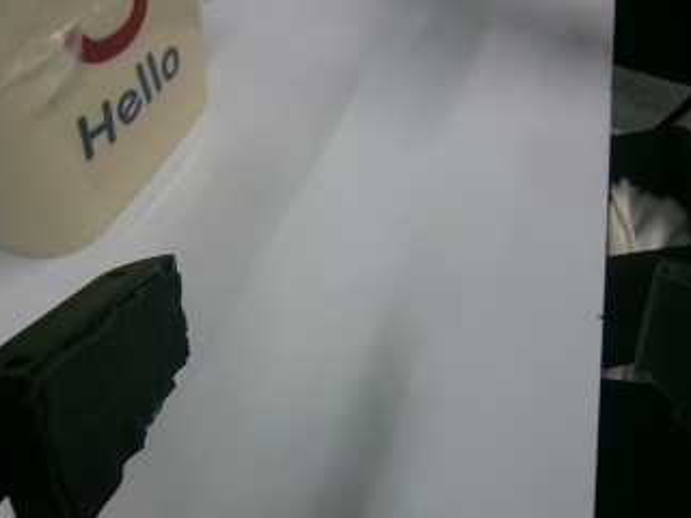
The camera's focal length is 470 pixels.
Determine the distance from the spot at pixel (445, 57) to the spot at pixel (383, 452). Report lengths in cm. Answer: About 27.1 cm.
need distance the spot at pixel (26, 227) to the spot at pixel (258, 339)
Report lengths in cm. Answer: About 10.4 cm.
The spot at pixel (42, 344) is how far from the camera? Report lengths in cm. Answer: About 6.5 cm.
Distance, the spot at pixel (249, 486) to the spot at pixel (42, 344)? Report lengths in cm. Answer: About 13.1 cm.
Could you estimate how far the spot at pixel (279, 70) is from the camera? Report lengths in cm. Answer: About 30.2 cm.
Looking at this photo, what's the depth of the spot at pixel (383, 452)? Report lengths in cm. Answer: About 18.5 cm.
